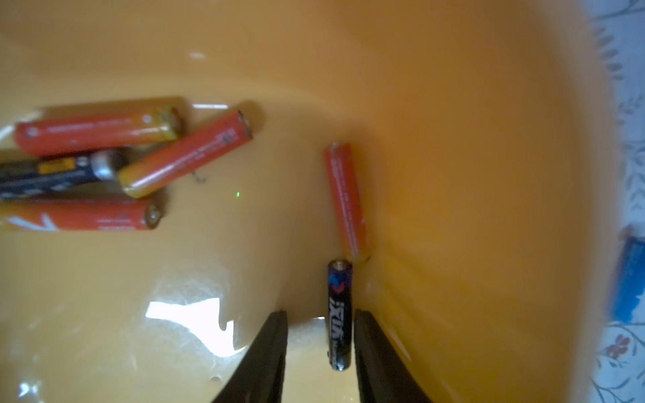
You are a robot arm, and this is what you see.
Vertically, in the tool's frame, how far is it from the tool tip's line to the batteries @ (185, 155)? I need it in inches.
up 2.6 inches
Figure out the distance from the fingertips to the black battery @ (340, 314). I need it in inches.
0.5 inches
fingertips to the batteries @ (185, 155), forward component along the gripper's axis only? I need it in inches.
0.3 inches
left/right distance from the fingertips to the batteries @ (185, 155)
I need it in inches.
left 1.8 inches
